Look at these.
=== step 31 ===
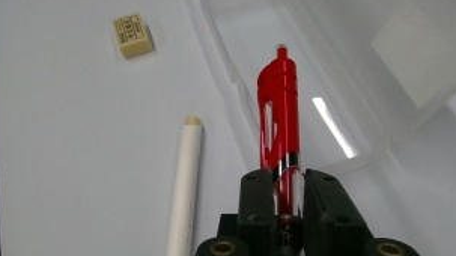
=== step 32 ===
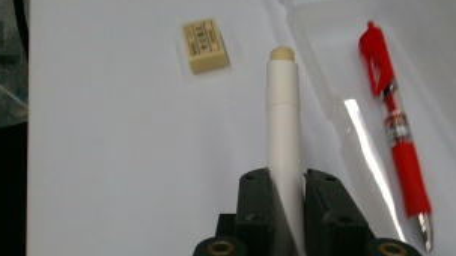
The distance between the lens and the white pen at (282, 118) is 97 millimetres.
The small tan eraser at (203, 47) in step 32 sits 199 millimetres from the camera.
